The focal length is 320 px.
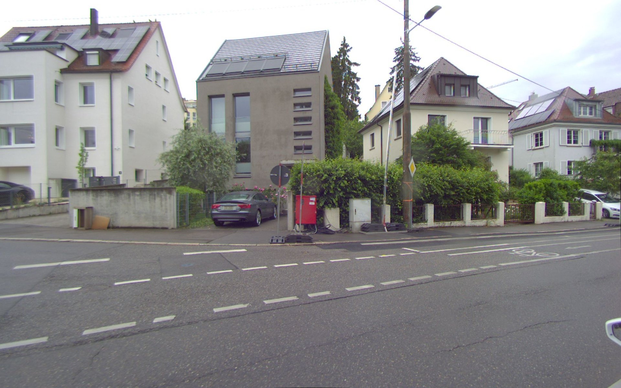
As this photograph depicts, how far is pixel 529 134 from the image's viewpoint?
33883mm

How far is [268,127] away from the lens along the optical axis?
19.3m

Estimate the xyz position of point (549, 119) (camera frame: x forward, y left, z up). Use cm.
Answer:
(3133, -2326, 728)

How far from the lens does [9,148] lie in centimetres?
2112

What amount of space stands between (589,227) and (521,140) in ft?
76.2

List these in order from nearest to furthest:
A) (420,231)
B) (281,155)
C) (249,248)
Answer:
(249,248)
(420,231)
(281,155)

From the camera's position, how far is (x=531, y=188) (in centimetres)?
1822

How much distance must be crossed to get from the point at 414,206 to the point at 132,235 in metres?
10.8

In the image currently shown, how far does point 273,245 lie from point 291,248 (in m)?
0.63

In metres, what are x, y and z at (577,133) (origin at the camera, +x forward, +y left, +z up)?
(32.14, -26.69, 6.07)

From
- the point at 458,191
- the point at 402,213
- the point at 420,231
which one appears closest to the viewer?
the point at 420,231

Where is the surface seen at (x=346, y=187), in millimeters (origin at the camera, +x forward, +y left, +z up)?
(12031, -1269, 337)

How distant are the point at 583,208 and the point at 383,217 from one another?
51.6 feet

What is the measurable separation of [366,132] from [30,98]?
87.3 ft

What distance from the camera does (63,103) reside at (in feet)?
73.8

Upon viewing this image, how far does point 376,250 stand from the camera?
8357 millimetres

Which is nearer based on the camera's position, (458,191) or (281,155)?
(458,191)

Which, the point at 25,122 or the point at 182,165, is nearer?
the point at 182,165

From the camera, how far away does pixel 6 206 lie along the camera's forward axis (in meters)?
15.6

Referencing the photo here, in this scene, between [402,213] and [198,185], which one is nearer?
[402,213]

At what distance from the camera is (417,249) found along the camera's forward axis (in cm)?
872

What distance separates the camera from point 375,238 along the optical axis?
32.6ft

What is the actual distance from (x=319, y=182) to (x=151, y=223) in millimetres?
6528
